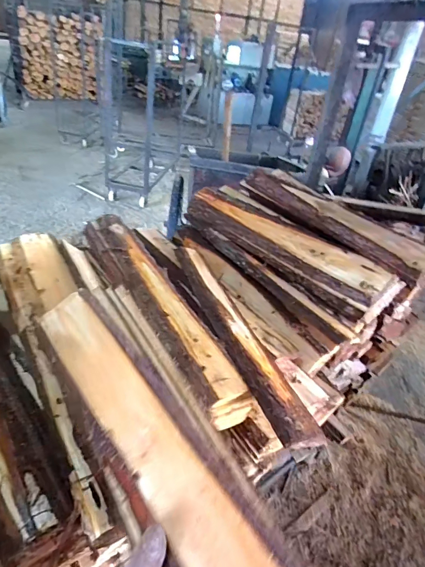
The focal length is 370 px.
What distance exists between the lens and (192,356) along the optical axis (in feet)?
1.654

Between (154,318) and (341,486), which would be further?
(341,486)

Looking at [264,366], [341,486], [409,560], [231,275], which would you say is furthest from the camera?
[341,486]

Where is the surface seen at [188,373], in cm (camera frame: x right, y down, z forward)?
(-3.2, 11.7, 47.7)

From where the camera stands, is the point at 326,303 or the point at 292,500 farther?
the point at 292,500

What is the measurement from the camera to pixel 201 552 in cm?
31.4

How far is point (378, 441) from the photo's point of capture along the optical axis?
5.758 feet

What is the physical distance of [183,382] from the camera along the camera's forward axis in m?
0.447

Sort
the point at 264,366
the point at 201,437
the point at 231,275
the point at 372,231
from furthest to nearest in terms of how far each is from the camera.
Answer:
the point at 231,275
the point at 372,231
the point at 264,366
the point at 201,437

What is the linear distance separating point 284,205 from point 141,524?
0.681 m

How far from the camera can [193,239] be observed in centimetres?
84.7

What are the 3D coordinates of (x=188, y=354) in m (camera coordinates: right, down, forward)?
(-0.033, 0.097, 0.503)

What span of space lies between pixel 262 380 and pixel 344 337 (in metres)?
0.195

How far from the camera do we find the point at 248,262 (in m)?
0.742

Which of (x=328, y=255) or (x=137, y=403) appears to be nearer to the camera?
(x=137, y=403)

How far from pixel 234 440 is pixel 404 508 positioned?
1387 mm

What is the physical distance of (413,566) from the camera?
4.355ft

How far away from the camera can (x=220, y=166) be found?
70.56 inches

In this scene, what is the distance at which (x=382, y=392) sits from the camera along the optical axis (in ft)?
6.653

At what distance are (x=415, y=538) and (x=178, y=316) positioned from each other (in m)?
1.505

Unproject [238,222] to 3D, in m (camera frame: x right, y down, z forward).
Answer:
(0.057, -0.134, 0.807)

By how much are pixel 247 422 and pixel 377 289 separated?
0.320 metres

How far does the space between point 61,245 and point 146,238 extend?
20.5 centimetres
